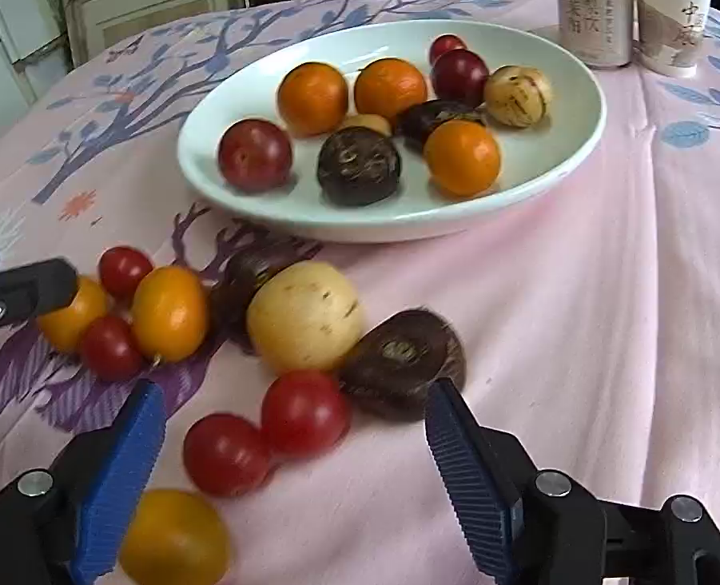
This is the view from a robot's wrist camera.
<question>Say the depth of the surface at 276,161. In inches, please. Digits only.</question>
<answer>9.6</answer>
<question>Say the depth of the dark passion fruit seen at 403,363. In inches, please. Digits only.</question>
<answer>6.5</answer>
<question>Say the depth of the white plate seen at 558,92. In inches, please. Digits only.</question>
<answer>10.8</answer>
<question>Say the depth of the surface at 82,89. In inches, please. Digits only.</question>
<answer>19.5</answer>
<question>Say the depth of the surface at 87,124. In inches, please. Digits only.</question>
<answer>16.4</answer>
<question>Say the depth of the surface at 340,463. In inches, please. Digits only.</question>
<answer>6.4</answer>
